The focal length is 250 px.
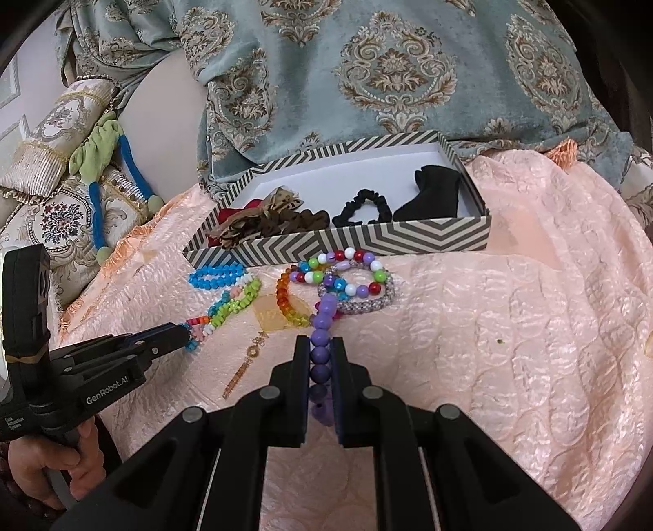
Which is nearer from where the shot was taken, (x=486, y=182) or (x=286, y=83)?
(x=486, y=182)

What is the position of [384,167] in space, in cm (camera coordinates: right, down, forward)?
(9.9, -16.0, 32.4)

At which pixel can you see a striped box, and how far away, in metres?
(367, 241), 0.204 metres

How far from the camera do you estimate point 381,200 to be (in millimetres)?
253

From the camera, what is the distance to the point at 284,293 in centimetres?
21.5

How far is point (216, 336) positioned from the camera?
205mm

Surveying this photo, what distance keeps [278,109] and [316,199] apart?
0.243 m

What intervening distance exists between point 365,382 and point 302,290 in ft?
0.452

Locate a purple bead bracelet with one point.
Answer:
(320, 327)

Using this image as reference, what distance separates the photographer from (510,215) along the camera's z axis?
19.1 cm

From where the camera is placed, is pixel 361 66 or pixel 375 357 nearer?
pixel 375 357

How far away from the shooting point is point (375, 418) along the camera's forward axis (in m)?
0.069

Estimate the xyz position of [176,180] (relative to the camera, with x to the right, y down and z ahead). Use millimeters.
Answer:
(-458, -325, 687)

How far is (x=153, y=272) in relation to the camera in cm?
30.9

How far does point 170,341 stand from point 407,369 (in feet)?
0.570

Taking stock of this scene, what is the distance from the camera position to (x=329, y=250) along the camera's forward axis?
8.78 inches

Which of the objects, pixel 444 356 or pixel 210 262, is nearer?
pixel 444 356

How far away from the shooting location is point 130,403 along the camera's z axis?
166 mm

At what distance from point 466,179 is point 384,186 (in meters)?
0.108
